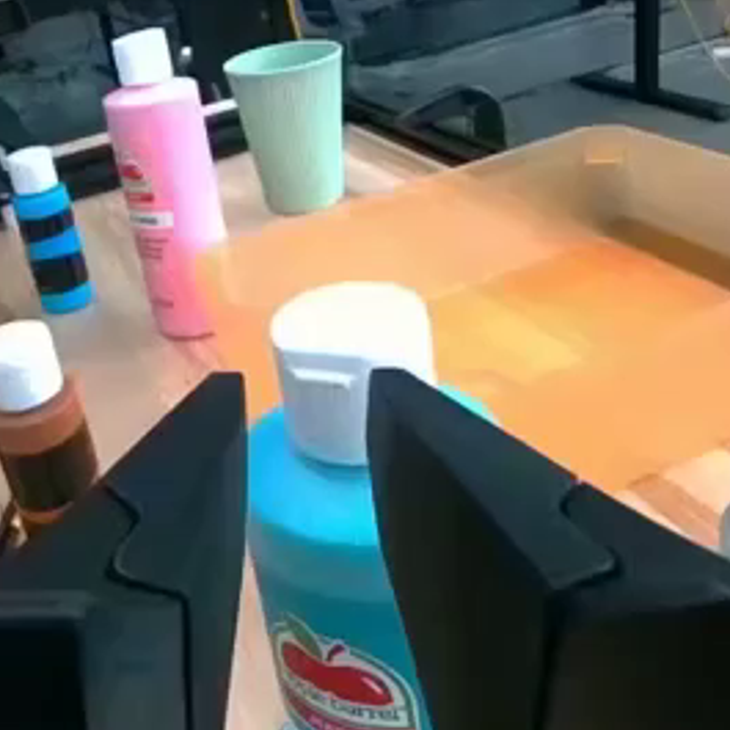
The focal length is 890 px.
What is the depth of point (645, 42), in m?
3.19
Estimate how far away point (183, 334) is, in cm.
49.1
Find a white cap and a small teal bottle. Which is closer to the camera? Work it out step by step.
White cap: at (356, 329), depth ~ 14.7 cm
Small teal bottle: at (42, 196), depth ~ 52.1 cm
Depths: 14.7 < 52.1
Closer: white cap
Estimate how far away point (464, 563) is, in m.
0.07
